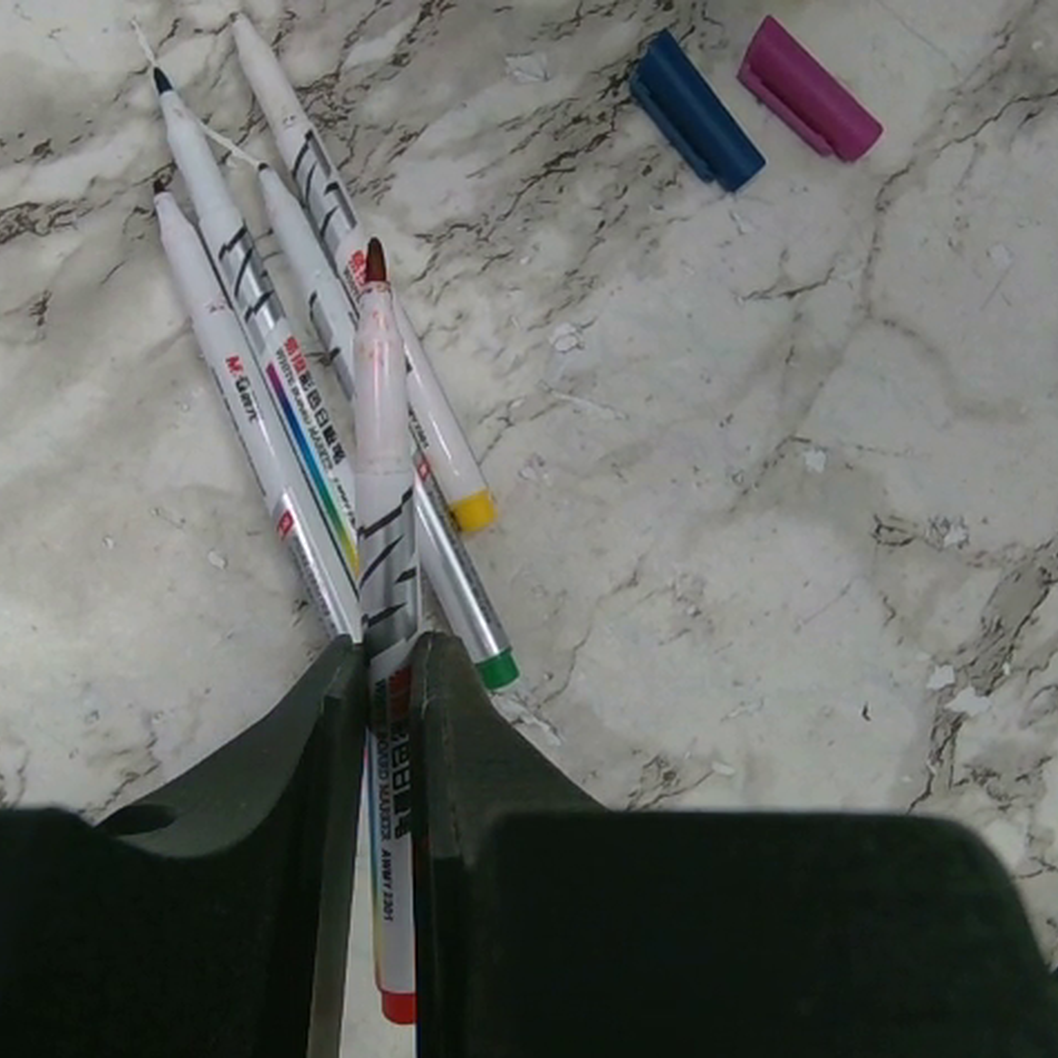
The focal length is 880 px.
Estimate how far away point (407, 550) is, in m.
0.148
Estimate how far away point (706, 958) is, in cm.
3.1
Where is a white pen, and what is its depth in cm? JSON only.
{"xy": [300, 143], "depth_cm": 19.4}
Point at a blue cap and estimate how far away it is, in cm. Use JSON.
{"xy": [672, 90], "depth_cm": 21.2}
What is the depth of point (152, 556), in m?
0.194
